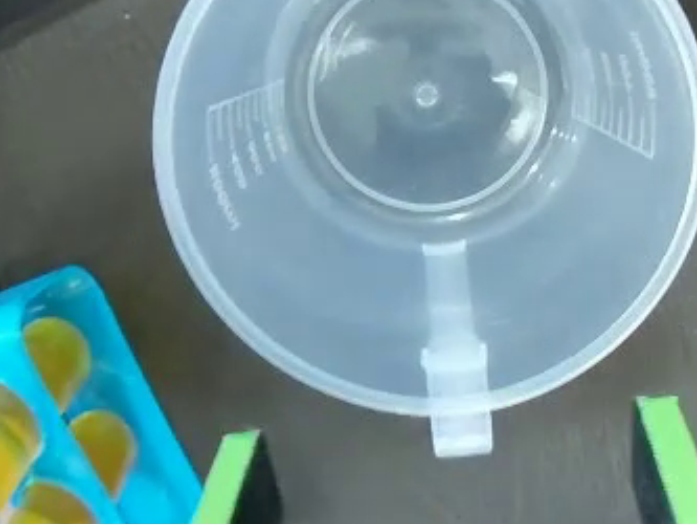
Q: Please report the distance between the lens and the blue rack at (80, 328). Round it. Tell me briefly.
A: From the lens, the blue rack at (80, 328) is about 24 cm away.
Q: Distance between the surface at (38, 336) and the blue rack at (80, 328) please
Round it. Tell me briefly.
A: The straight-line distance between the surface at (38, 336) and the blue rack at (80, 328) is 2 cm.
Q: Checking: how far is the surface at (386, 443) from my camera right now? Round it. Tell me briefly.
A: The distance between the lens and the surface at (386, 443) is 27 cm.
